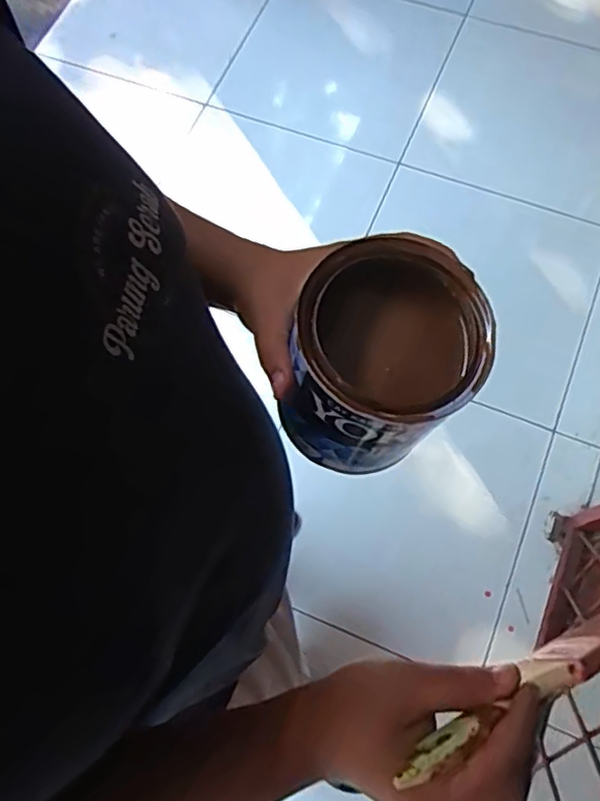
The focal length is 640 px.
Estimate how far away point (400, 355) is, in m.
0.33
